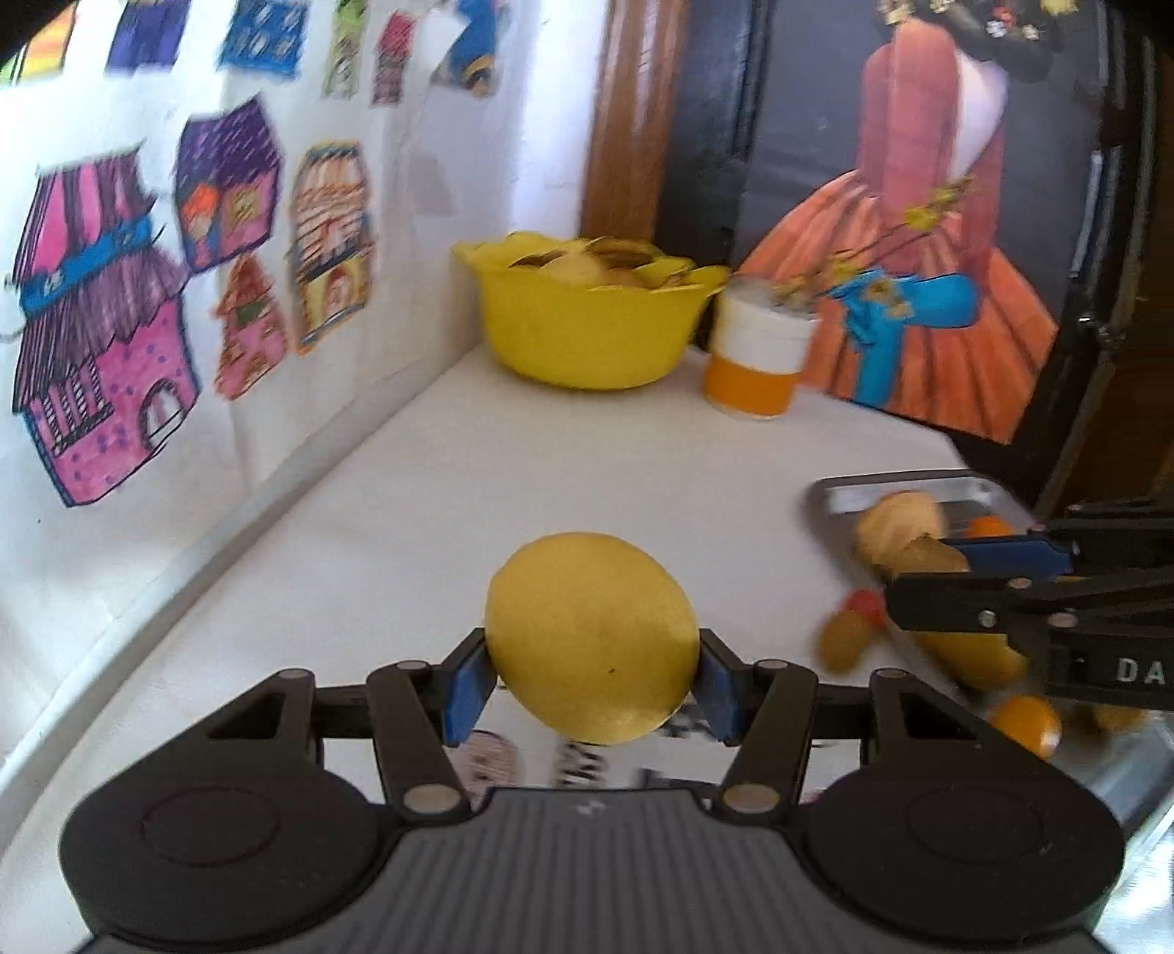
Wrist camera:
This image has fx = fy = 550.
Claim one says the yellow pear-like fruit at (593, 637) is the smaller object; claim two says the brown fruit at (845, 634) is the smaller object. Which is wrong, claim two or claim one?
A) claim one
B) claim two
A
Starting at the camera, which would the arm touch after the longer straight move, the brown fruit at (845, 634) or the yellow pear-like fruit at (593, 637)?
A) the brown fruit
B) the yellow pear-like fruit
A
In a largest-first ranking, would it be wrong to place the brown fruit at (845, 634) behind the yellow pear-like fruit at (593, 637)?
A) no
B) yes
A
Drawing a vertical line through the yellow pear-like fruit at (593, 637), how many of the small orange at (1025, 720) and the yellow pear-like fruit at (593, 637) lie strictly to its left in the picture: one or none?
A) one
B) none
B
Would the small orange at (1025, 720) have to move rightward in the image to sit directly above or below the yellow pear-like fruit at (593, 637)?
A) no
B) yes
A
